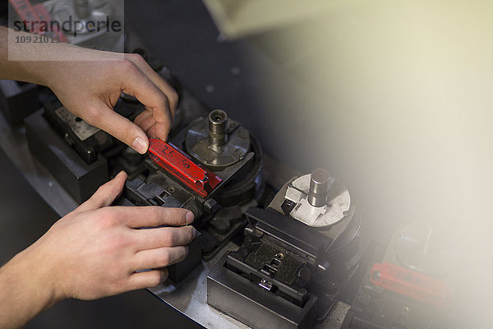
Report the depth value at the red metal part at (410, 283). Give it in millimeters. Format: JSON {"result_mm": 798}
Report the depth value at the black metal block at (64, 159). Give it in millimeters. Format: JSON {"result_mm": 948}
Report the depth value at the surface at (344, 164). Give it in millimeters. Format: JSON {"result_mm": 1083}
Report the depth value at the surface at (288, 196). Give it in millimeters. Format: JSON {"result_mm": 859}
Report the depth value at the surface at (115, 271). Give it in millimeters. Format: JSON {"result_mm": 811}
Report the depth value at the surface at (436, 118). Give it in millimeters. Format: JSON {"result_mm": 1124}
